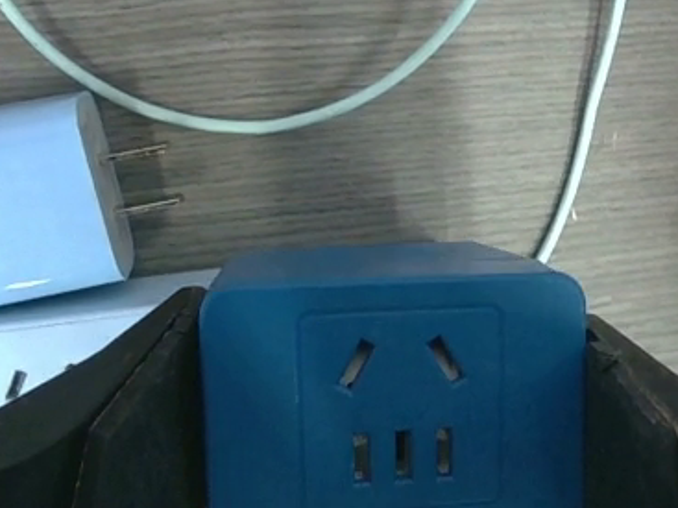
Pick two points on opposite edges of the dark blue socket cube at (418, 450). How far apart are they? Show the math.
Actual size ≈ 5.5 cm
Endpoints: (207, 459), (580, 444)
Size in pixels = √((580 − 207)² + (459 − 444)²) = 373 px
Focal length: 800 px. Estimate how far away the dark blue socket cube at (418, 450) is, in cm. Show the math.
Depth = focal length × actual size ÷ size in pixels = 800 × 5.5 ÷ 373 = 11.8 cm
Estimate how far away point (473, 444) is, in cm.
11.9
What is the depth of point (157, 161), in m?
0.195
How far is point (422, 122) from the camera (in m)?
0.204
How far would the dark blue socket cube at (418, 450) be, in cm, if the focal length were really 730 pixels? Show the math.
Depth = focal length × actual size ÷ size in pixels = 730 × 5.5 ÷ 373 = 10.8 cm
